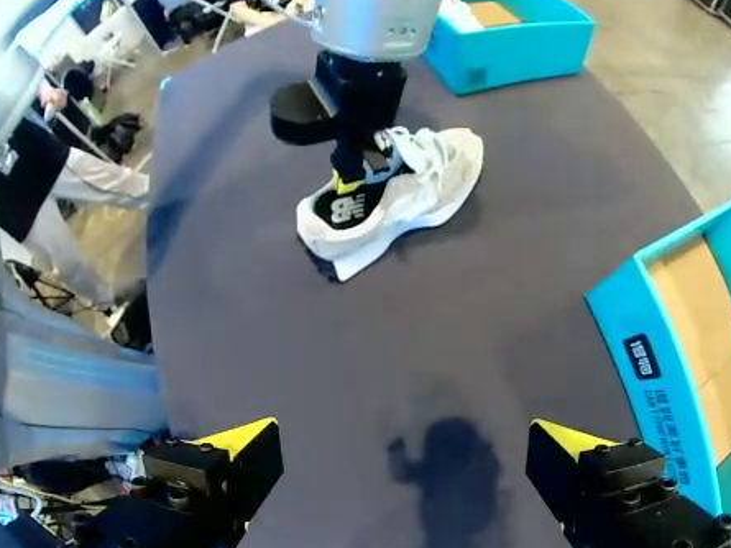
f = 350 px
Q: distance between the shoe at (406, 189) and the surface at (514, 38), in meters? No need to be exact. 0.36 m
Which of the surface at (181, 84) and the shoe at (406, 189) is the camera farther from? the surface at (181, 84)
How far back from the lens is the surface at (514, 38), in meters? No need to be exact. 0.44 m
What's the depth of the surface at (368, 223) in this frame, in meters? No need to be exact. 0.40 m
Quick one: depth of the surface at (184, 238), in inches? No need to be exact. 22 in
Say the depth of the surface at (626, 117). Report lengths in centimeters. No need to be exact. 48 cm
